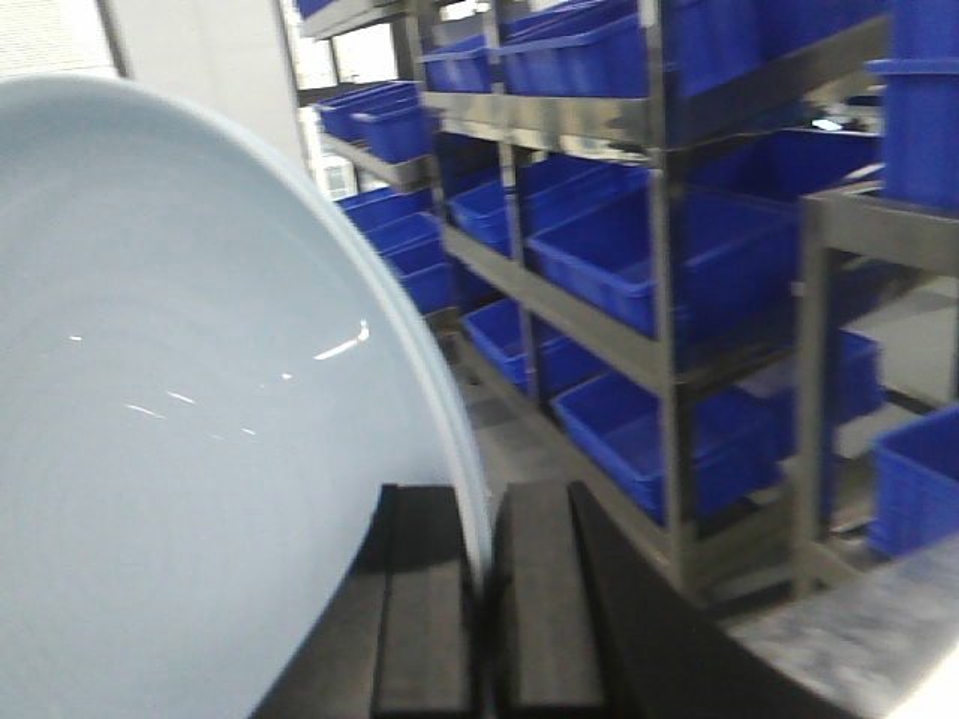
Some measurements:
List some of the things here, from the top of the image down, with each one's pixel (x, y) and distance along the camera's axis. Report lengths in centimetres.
blue plastic bin: [920, 155]; 81.2 cm
metal shelving rack: [839, 225]; 86.3 cm
blue plastic bin: [740, 252]; 139.5 cm
blue plastic bin: [615, 421]; 203.0 cm

